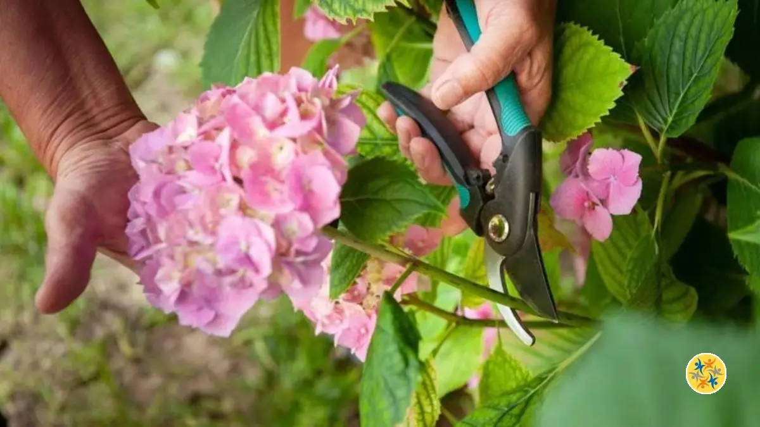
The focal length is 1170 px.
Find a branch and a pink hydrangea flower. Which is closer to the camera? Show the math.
Branch: at (447, 276), depth ≈ 69.6 cm
Pink hydrangea flower: at (240, 196), depth ≈ 59.2 cm
Compare the depths: 59.2 < 69.6
Closer: pink hydrangea flower
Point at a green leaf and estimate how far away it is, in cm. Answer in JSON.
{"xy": [582, 83], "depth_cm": 72.2}
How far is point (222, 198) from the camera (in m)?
0.59
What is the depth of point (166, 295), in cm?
59.5
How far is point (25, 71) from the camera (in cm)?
72.8
